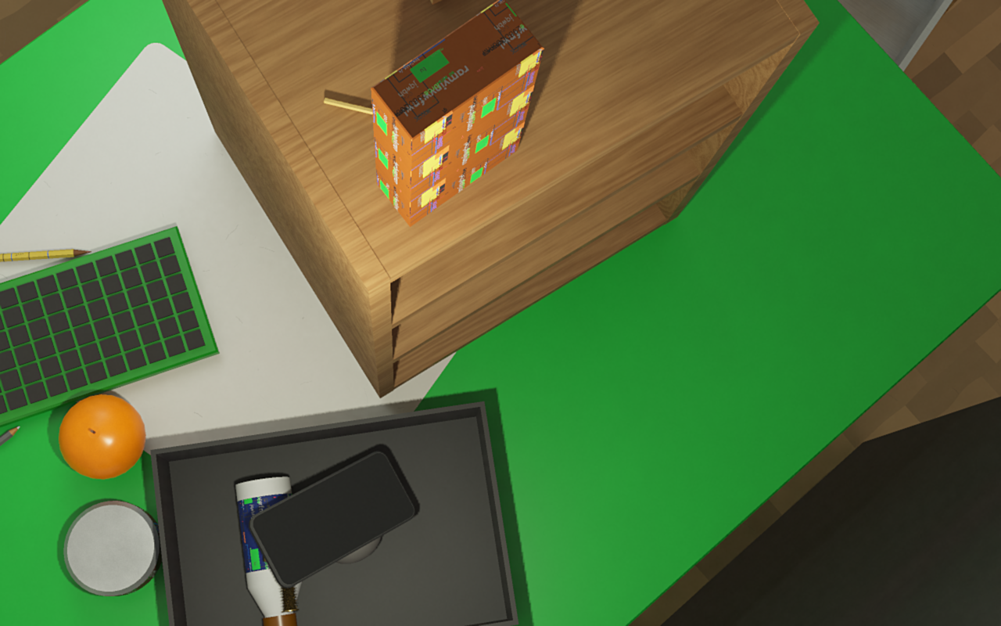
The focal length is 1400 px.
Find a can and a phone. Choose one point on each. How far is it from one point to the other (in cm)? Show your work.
Can: at (113, 548), depth ~ 126.1 cm
Phone: at (331, 519), depth ~ 123.0 cm
Gap in the image plane ~ 20.3 cm
Depth gap = 126.1 - 123.0 = 3.1 cm
Straight-line distance = sqrt(gap in the image plane**2 + depth gap**2) = sqrt(20.3**2 + 3.1**2) = 20.5 cm
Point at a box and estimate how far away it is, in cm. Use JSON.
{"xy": [453, 110], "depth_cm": 71.3}
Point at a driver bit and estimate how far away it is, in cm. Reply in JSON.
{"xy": [348, 106], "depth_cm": 88.5}
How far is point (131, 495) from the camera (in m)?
1.306
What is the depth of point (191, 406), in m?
1.326
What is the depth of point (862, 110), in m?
1.433
